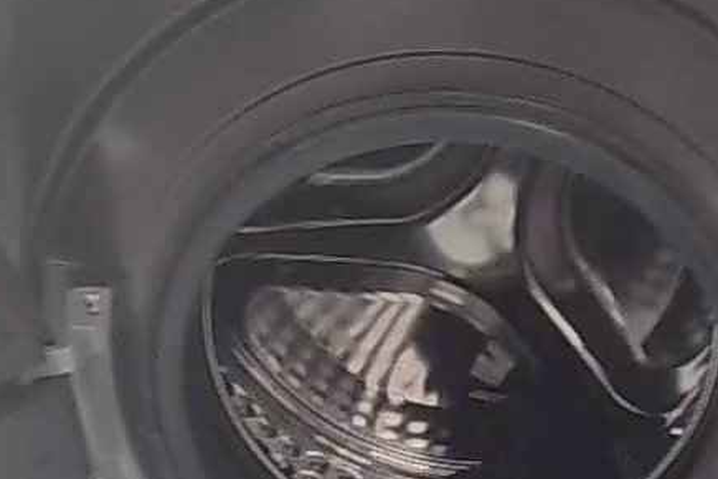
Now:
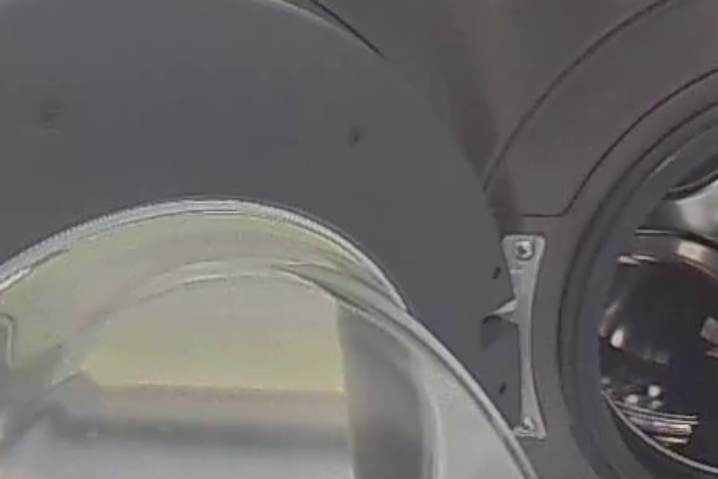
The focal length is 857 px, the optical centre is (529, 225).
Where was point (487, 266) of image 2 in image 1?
out of view
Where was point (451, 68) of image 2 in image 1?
out of view
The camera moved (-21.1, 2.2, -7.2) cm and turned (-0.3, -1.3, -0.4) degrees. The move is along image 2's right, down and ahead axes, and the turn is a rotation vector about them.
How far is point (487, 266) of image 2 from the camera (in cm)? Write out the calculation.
In image 1: out of view, so can't triangulate
Estimated depth ≈ 42.6 cm
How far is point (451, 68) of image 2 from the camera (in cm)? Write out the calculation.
In image 1: out of view, so can't triangulate
Estimated depth ≈ 45.1 cm
